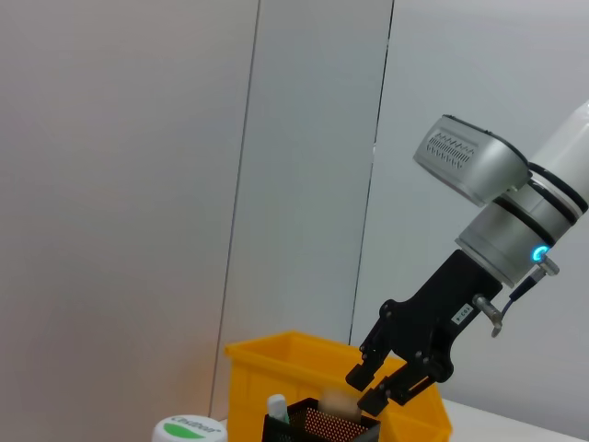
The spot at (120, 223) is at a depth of 52.9 cm.
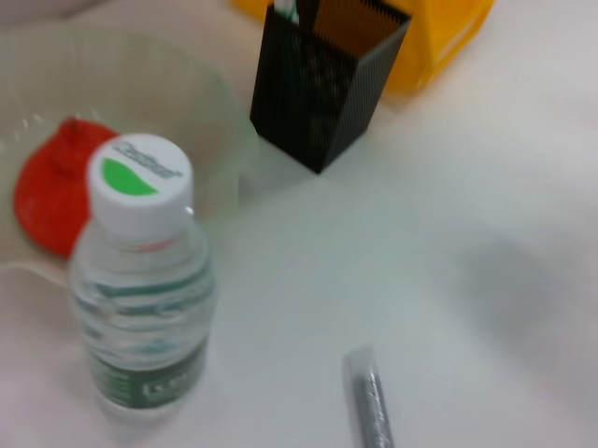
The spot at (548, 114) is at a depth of 52.5 cm.
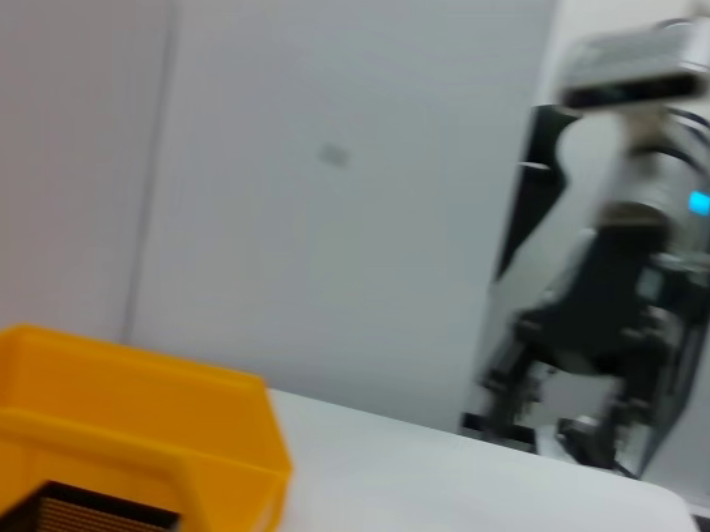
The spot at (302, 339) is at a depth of 91.9 cm.
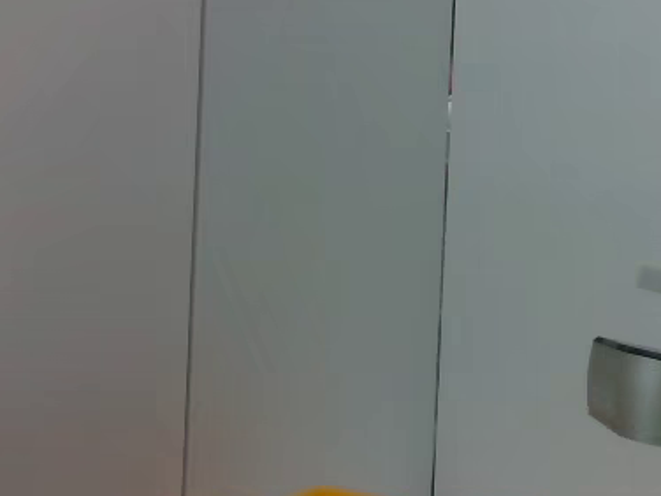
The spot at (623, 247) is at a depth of 98.4 cm.
